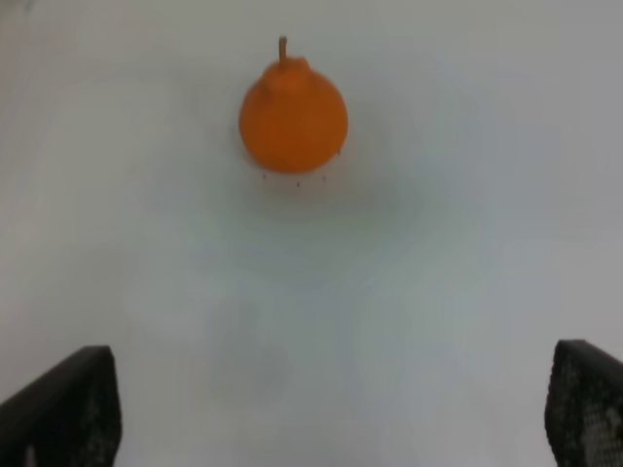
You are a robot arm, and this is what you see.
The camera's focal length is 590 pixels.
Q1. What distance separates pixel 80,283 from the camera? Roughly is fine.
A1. 42 centimeters from the camera.

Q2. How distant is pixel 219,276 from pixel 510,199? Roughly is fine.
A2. 23 centimeters

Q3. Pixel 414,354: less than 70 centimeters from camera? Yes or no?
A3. yes

